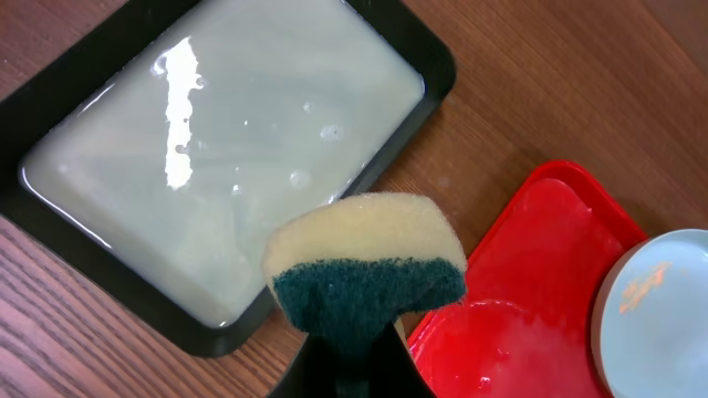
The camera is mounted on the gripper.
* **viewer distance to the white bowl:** 33.4 cm
